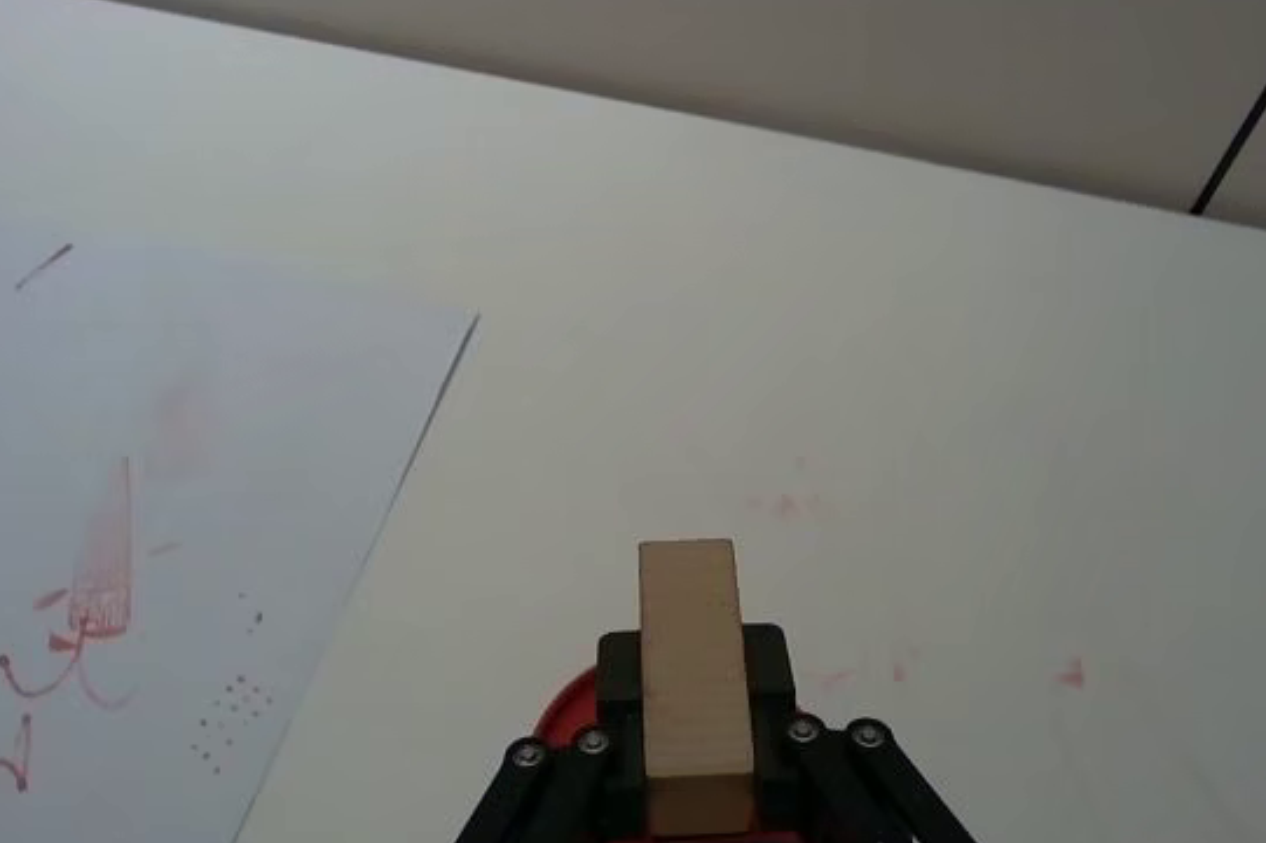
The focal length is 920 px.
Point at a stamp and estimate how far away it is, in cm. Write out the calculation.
Pixel: (693, 654)
Edges: (642, 691), (748, 688)
Apparent span = sqrt((748 - 642)**2 + (691 - 688)**2) = 106 px
True span ~ 1.7 cm
Depth = focal length * true span / apparent span = 920 * 1.7 / 106 = 14.8 cm
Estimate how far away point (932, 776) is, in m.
0.21
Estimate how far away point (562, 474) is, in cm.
24.8
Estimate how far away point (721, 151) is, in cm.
34.5
